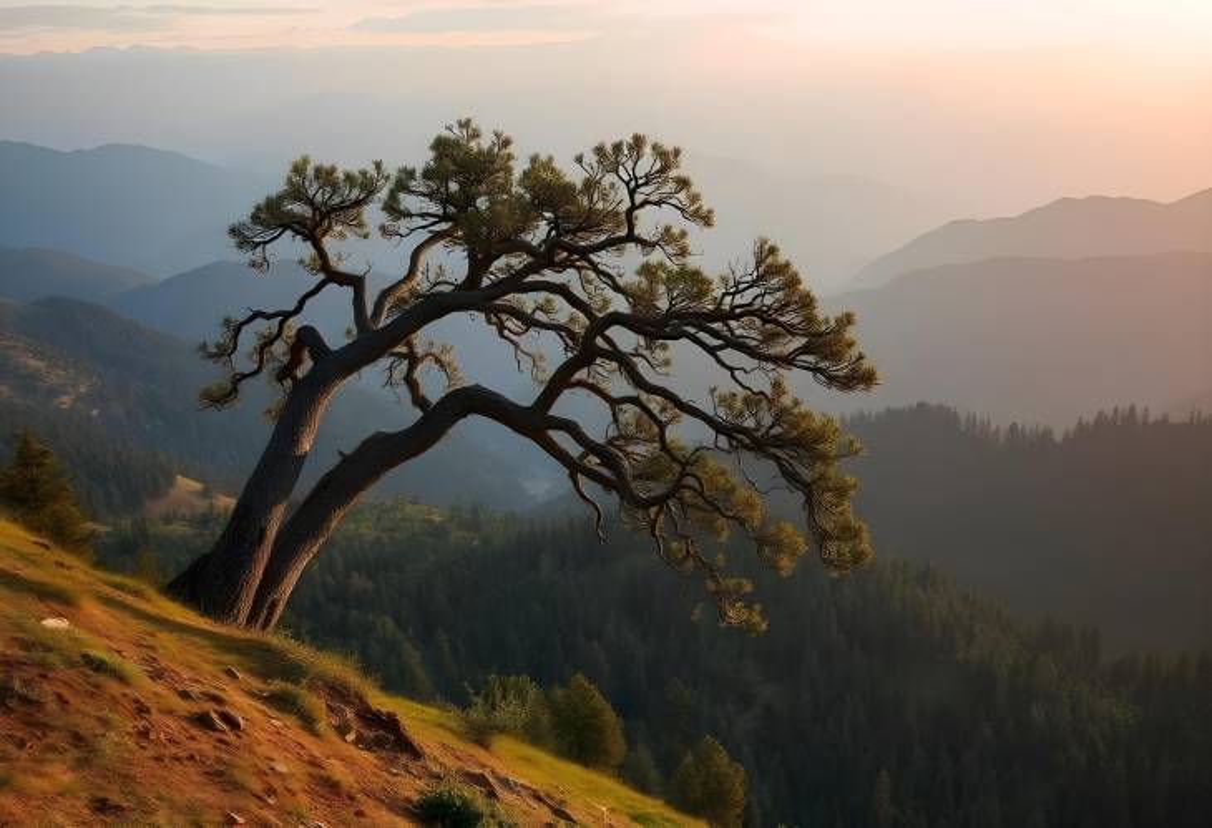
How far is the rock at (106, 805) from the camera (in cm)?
966.8
